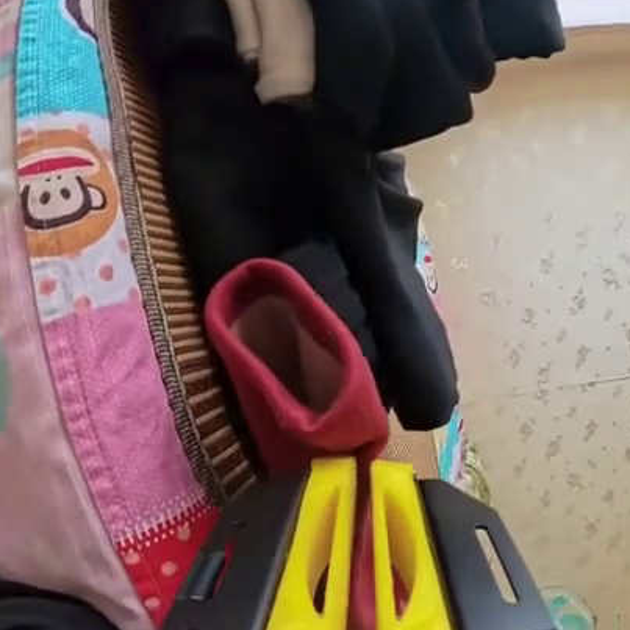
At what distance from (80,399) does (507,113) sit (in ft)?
5.79

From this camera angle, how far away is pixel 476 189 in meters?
1.61

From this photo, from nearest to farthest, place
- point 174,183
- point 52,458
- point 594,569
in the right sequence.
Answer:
1. point 52,458
2. point 174,183
3. point 594,569

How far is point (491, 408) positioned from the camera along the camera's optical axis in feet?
5.42

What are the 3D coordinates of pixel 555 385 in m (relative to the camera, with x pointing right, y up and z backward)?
(0.938, -0.227, -1.561)

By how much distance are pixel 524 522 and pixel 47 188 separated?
1958mm

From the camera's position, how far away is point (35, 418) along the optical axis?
0.716 ft

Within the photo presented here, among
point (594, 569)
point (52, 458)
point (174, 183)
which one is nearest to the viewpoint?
point (52, 458)

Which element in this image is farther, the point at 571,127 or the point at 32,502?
the point at 571,127

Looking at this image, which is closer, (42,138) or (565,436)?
(42,138)

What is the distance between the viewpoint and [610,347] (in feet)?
4.86

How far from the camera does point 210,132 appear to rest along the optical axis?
307 millimetres

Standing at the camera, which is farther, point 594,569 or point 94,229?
point 594,569

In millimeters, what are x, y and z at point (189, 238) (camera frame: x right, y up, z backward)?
(-84, 55, -303)

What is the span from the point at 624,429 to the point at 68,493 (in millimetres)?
1884

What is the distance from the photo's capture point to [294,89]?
0.985 ft

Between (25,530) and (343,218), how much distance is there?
28.9 cm

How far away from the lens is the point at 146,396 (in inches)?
9.66

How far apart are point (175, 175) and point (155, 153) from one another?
0.02m

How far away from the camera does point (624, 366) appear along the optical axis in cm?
146.5

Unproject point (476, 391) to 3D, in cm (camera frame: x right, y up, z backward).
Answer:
(64.1, -28.2, -167.4)

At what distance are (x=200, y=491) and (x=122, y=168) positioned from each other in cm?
20.9

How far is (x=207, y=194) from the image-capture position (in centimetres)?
30.0
